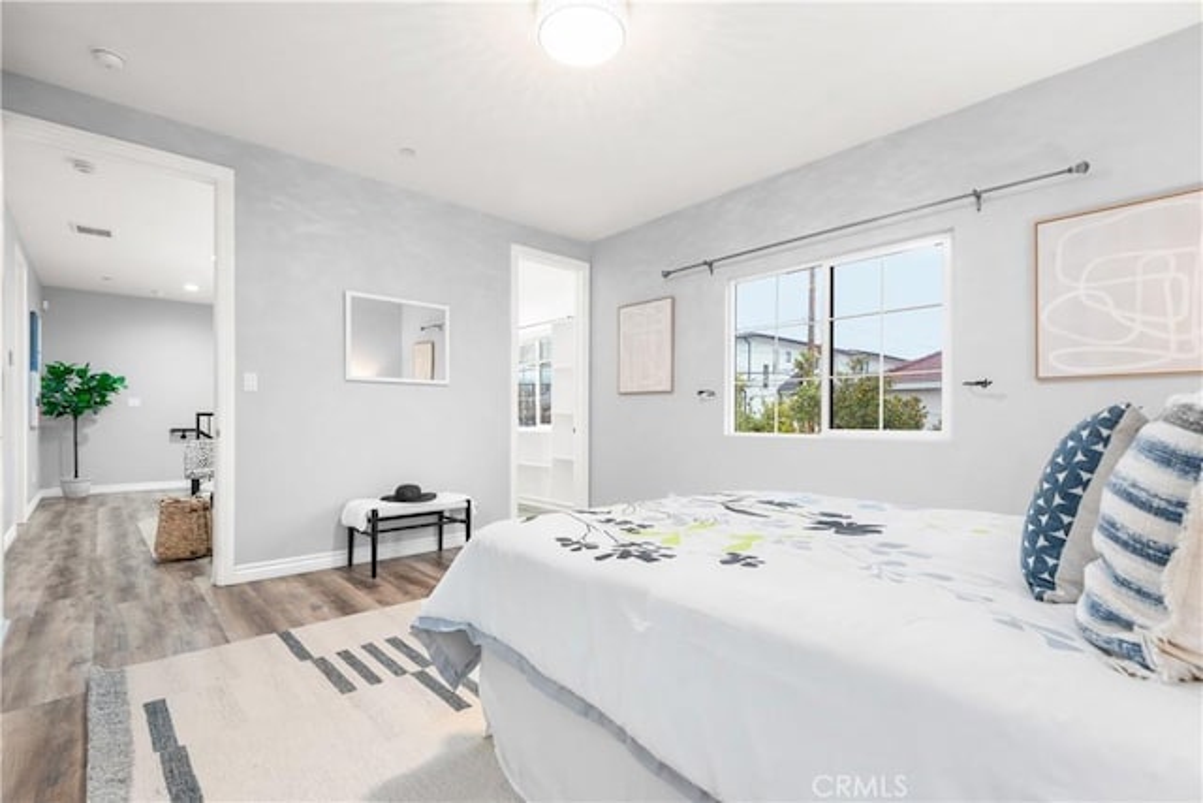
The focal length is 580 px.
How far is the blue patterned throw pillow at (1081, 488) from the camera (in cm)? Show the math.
Edges: (1117, 404), (1040, 601)
Real span ≈ 37.1 cm
Span in pixels = √((1117 − 1040)² + (601 − 404)²) = 212 px
Distance = focal length × real span / span in pixels = 580 × 37.1 / 212 = 101.5 cm
